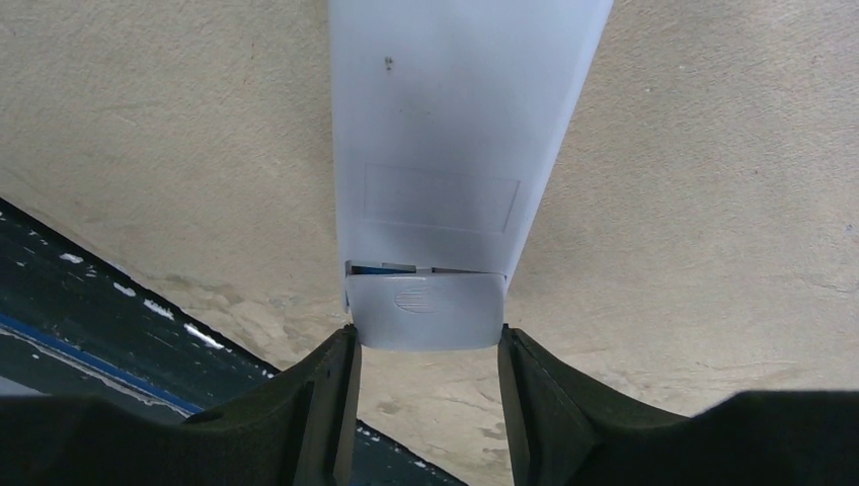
Q1. In a y-up frame laid over the photo, is the y component of the offset vector from the blue battery near 385,267 toward the remote control near 456,122 negative or positive?
(A) positive (B) negative
A1. A

Q2. Measuring distance in pixels from the image's bottom edge, which of the blue battery near 385,267 or the remote control near 456,122 is closer?
(A) the blue battery (B) the remote control
A2. A

